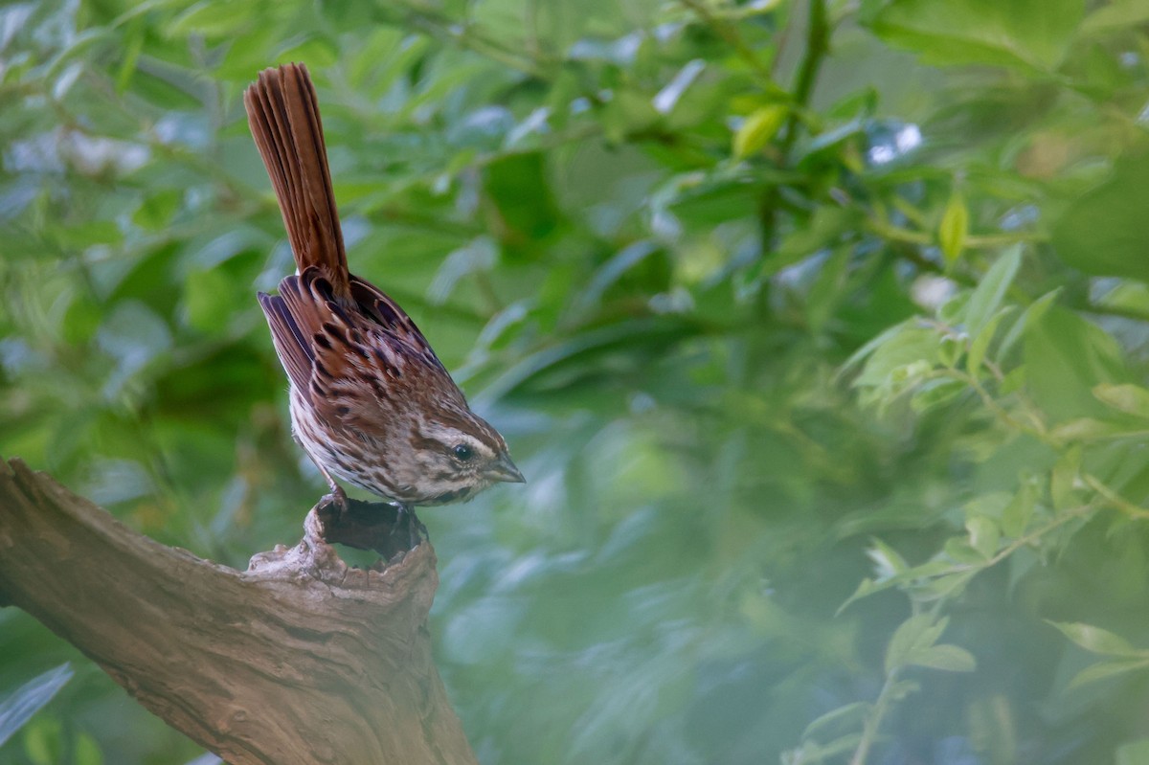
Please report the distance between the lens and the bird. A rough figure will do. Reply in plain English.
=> The distance between the camera and the bird comes out to 0.38 meters.
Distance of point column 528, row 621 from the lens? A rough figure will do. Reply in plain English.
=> From the viewpoint of this photo, point column 528, row 621 is 0.55 meters away.
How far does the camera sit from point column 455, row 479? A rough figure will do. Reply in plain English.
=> Point column 455, row 479 is at a depth of 0.38 meters.
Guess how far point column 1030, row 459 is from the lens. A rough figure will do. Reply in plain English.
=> The distance between the camera and point column 1030, row 459 comes out to 0.41 meters.
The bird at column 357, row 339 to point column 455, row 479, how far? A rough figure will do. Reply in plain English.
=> Taking depth into account, the bird at column 357, row 339 and point column 455, row 479 are 0.05 meters apart.
